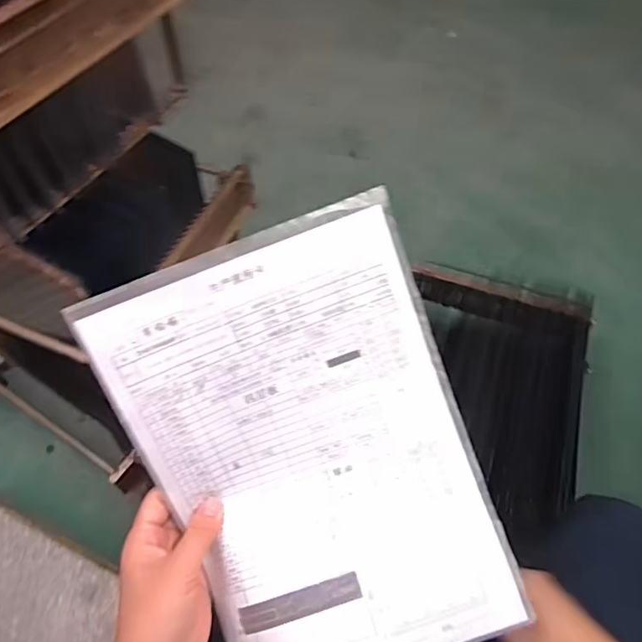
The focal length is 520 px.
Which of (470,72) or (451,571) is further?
(470,72)

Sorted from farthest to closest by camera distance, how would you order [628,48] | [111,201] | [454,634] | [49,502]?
[628,48] > [49,502] > [111,201] > [454,634]

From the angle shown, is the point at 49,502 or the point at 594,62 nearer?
the point at 49,502

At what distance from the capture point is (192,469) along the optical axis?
0.366 meters

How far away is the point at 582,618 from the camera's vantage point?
38.1 centimetres

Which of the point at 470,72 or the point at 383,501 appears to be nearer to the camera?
the point at 383,501

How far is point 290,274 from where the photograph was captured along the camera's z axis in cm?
34.8

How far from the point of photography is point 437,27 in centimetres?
190.8

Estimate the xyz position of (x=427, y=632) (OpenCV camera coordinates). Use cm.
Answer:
(6.9, 20.2, 33.3)

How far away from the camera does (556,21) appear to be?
67.07 inches

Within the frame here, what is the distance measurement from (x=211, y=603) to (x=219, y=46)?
7.011 feet

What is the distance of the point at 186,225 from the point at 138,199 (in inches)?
2.79

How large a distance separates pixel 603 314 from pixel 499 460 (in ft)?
2.022

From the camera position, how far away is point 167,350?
34.3 centimetres

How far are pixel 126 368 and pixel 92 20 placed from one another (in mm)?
420

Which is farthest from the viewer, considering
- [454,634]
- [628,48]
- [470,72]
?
[470,72]

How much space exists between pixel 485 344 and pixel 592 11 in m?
1.359

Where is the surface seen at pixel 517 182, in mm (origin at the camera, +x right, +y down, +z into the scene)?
(628, -443, 1670)

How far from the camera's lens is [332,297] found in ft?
1.169

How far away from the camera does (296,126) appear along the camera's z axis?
2.073 metres

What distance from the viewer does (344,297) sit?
0.356 meters

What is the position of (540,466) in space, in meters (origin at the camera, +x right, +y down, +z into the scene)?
(0.330, 0.219, 0.780)

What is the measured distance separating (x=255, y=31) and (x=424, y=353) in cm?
202.0
